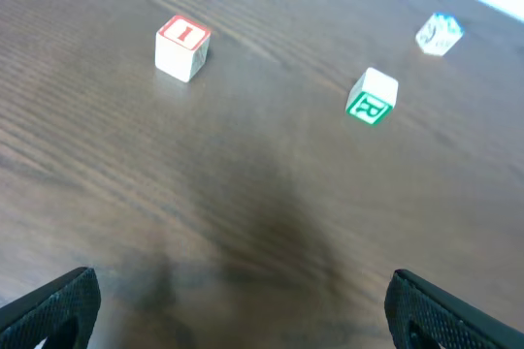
Query: If I wanted my jaws lined up with the cube near column 182, row 37, how far would I slide sideways, in mm? Use a full sentence.
Result: The side offset from the fingertips to the cube near column 182, row 37 works out to 41 mm left.
Query: you're the gripper. is the block near column 372, row 97 less than 90 mm from your fingertips?
Result: No.
Query: How far do you have to raise or lower the gripper, in its own frame, to point straight at the cube near column 182, row 37, in mm? Use a full sentence.
Result: Seen from the wrist camera, the cube near column 182, row 37 sits off the gripper axis vertically, at 62 mm up.
Query: Along the tool's pointing axis, how far past the tip is the cube near column 182, row 37, in mm? Use a full sentence.
Result: Moving straight along its axis, the tool tip reaches the level of the cube near column 182, row 37 after 175 mm.
